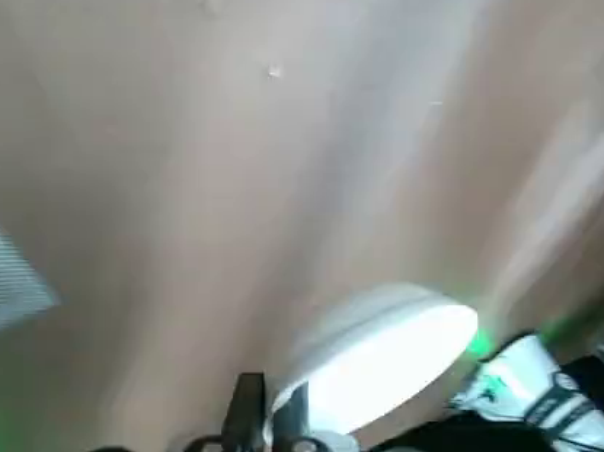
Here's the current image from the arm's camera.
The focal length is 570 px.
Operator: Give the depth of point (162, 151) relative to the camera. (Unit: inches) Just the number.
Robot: 15.7
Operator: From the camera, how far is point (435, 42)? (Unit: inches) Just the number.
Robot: 18.5
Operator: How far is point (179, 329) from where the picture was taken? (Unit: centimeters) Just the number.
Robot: 53.9
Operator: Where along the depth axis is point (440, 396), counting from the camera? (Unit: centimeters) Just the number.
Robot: 113.0
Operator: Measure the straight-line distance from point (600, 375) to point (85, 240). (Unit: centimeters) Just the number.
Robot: 164.7
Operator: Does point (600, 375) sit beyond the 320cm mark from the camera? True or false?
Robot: false
